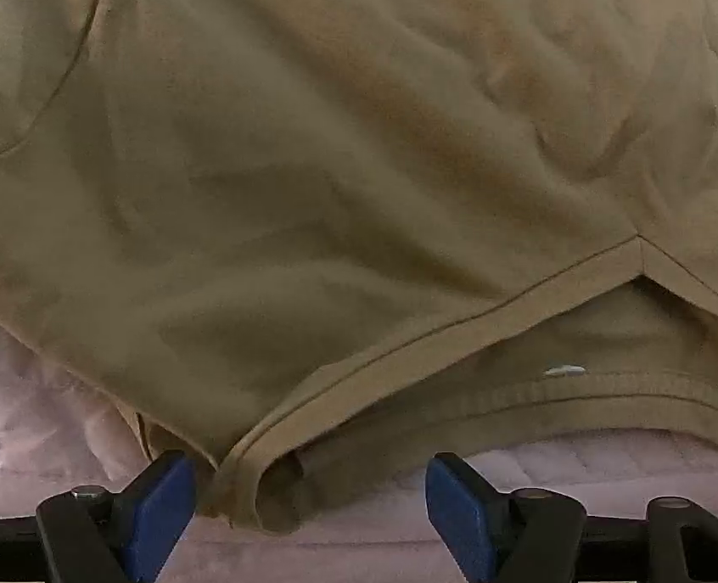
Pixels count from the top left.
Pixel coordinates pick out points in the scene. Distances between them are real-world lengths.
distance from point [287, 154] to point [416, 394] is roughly 7.4 cm
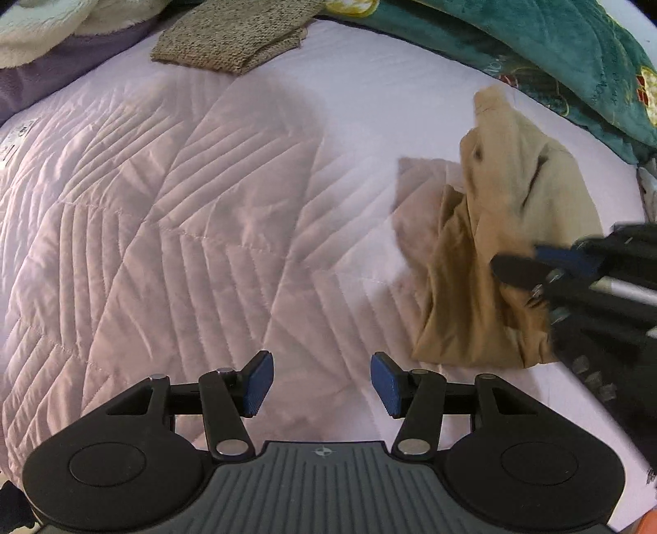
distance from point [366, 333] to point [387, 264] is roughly 6.1 cm
